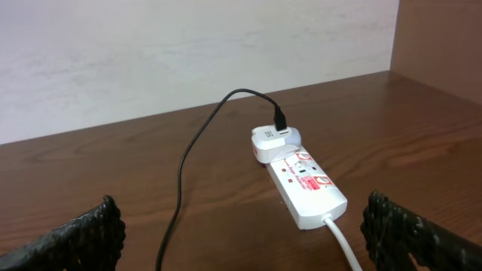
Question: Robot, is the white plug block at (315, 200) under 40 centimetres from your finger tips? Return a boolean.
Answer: True

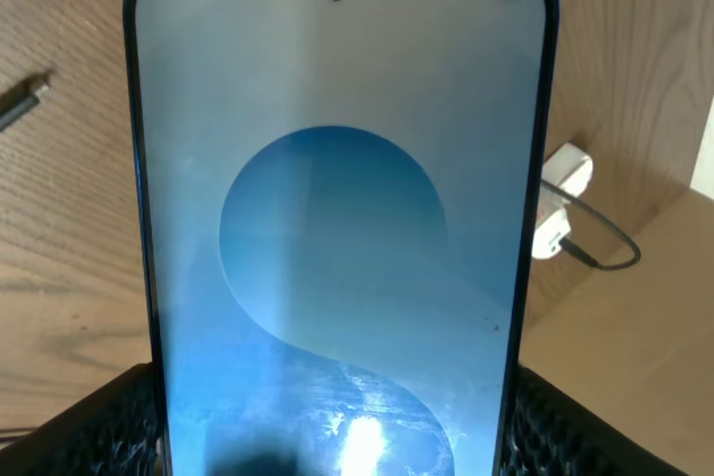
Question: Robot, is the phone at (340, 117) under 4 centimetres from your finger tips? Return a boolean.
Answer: False

